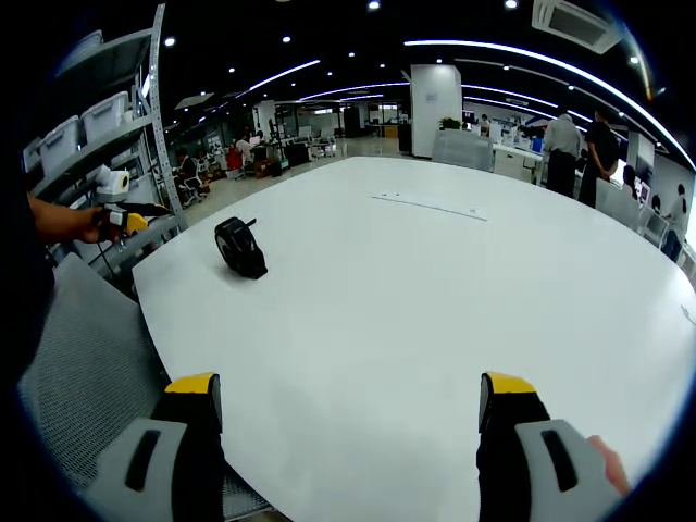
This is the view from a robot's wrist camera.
> What's the camera depth reading for the tape measure at column 240, row 246? Give it in metres.
0.32 m.
> Of pixel column 310, row 446 and pixel column 509, row 126, which lies nearer to the camera?
Pixel column 310, row 446.
> How far is the tape measure at column 240, row 246 to pixel column 228, row 174? Give it in metres.
5.13 m.
> Find the depth of pixel column 447, row 99. Give it in metres.
4.04 m.
> Determine whether pixel column 469, row 400 is positioned farther from the camera than pixel column 440, row 91. Reply YES or NO.
NO.
> For the log: distance between pixel column 469, row 400 and pixel column 509, row 126? Give it in metres.
6.32 m.
> I'd like the distance from the camera to pixel column 228, row 174. Give it in metres.
4.26 m.
> Based on this photo, what's the distance between pixel column 338, row 94 and pixel column 440, row 91? Give it in metres.
2.87 m.
